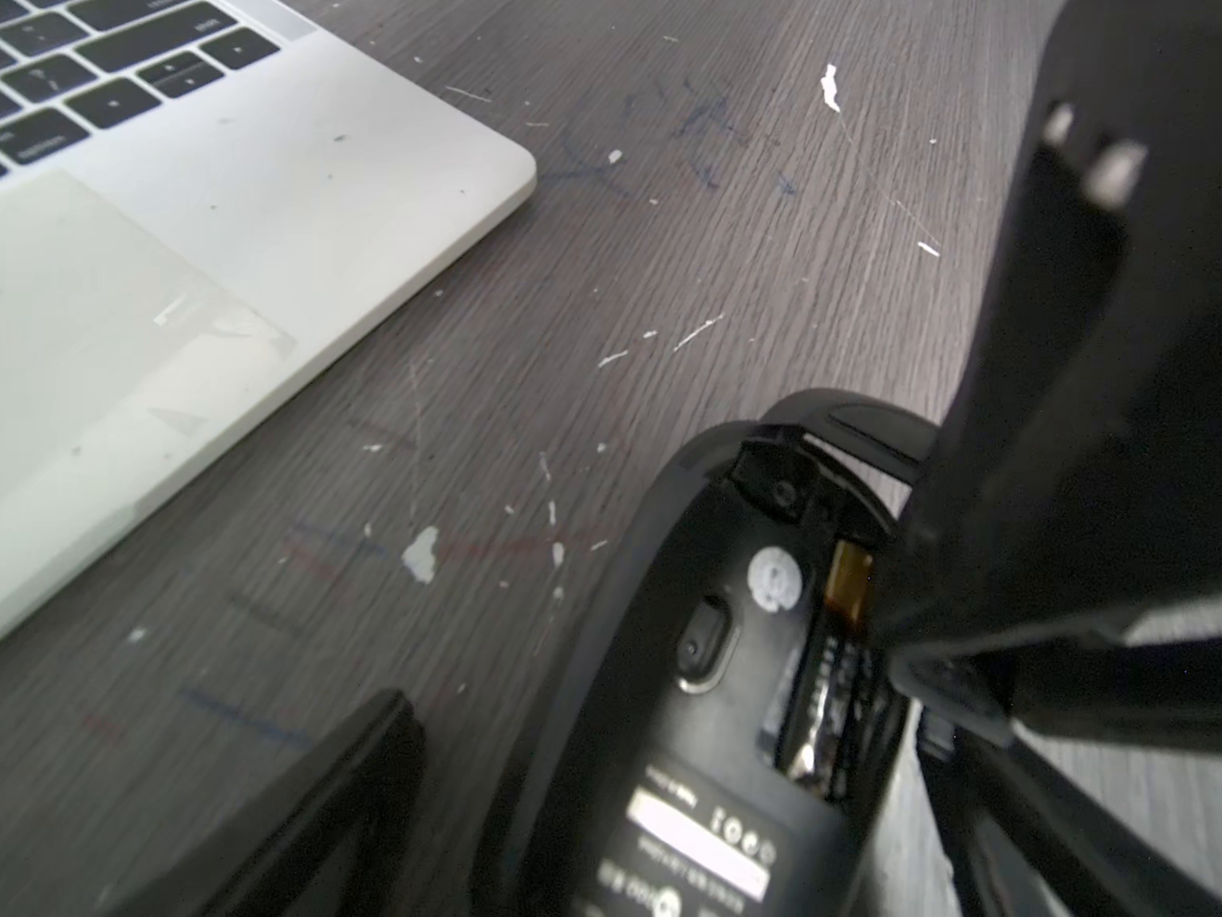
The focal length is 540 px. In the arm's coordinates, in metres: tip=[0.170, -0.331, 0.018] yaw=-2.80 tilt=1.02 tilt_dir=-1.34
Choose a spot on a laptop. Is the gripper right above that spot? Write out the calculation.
Laptop: at (174, 193)
Going straight down, the gripper lands at: (659, 722)
Offset right in the image ~ -0.124 m
Offset up in the image ~ 0.110 m
Image right, in the arm's axes = (cos(yaw), sin(yaw)) = (cos(-2.80), sin(-2.80)) = (-0.942, -0.335)
Image up, in the arm's axes = (-sin(yaw), cos(yaw)) = (0.335, -0.942)
Move = offset right * image right + offset up * image up = -0.124 * (-0.942, -0.335) + 0.110 * (0.335, -0.942) = (0.154, -0.062) m
Target = tip + move = (0.170, -0.331) + (0.154, -0.062) = (0.324, -0.393) m
Length of the move = sqrt(0.154**2 + (-0.062)**2) = 0.166 m
Lined up (within 0.02 m)? 0.166 >= 0.02, so no
